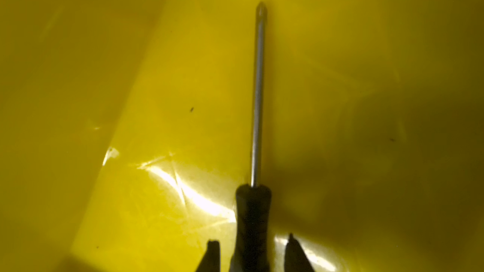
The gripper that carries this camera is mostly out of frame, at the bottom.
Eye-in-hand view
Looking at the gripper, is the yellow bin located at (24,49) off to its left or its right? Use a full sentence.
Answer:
To reach the yellow bin located at (24,49), the hand has to go left.
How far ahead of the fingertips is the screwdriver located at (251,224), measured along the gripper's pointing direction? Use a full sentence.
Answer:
The screwdriver located at (251,224) lies ahead of the gripper tips, along the gripper axis, by 1.1 cm.
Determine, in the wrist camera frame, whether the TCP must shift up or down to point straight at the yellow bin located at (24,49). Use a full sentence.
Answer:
For the jaws to point directly at the yellow bin located at (24,49), the camera frame direction is up.
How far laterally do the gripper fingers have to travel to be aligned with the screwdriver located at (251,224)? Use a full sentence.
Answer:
The left/right displacement of the screwdriver located at (251,224) relative to the tool tip is 0.3 cm left.
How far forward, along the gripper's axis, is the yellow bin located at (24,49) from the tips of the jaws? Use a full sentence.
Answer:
Along where the gripper points, the separation between its tips and the yellow bin located at (24,49) is 0.8 cm.
